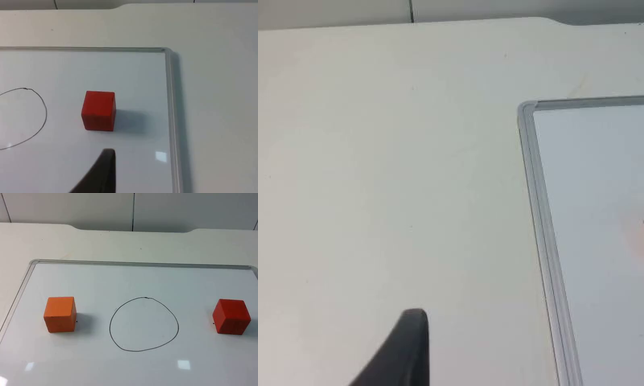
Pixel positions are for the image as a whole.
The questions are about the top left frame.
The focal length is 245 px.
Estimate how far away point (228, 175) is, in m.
0.381
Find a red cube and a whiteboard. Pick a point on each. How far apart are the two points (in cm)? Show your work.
Red cube: pixel (98, 110), depth ≈ 40.0 cm
Whiteboard: pixel (133, 80), depth ≈ 51.4 cm
Gap in the image plane ≈ 8.4 cm
Depth gap = 51.4 − 40.0 = 11.4 cm
Distance = √(gap in the image plane² + depth gap²) = √(8.4² + 11.4²) = 14.2 cm
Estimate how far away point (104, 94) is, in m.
0.420
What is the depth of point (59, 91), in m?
0.502
